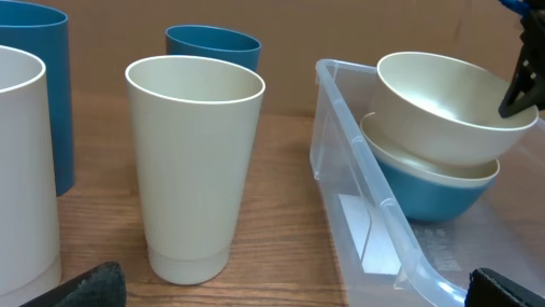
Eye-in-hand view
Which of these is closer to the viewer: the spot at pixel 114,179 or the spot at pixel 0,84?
The spot at pixel 0,84
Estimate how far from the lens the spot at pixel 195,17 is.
54 cm
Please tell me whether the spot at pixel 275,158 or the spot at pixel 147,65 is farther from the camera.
The spot at pixel 275,158
